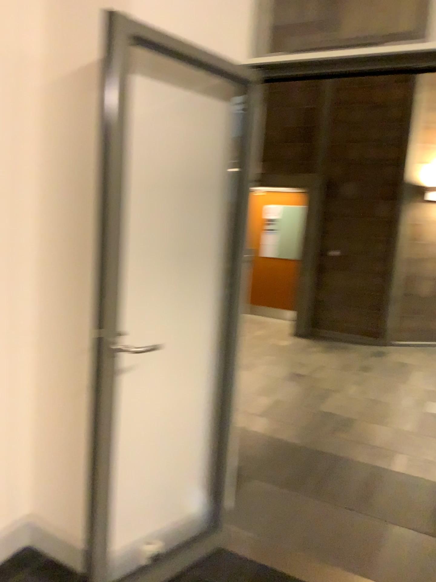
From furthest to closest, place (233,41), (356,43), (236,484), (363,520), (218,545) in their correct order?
(236,484) → (363,520) → (218,545) → (233,41) → (356,43)

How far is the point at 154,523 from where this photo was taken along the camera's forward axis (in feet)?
7.02

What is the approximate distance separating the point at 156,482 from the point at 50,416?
21.5 inches

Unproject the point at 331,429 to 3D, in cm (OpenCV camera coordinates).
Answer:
(85, 105, 365)

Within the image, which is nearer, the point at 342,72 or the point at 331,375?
the point at 342,72

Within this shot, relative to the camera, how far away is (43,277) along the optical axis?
205 cm

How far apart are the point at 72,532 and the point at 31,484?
282 millimetres

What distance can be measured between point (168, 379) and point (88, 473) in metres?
0.49

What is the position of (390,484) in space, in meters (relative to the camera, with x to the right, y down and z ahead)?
(1.03, 1.17, 2.91)

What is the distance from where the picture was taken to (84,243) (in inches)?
76.1

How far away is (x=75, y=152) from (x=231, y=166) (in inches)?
26.1

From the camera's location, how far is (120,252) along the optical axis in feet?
5.39

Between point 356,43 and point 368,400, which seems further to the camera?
point 368,400

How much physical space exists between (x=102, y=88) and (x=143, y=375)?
111 centimetres

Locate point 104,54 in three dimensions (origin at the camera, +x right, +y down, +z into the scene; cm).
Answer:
(-41, -85, 176)

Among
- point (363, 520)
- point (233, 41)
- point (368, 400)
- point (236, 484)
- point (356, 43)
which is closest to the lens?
point (356, 43)

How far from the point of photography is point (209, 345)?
224cm

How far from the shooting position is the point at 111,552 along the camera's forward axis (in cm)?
196

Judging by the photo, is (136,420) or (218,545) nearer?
(136,420)

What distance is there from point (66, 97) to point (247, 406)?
2.82 m

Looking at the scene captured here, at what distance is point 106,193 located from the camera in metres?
1.58

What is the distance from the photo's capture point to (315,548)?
7.46ft

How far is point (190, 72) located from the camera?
1.92 meters
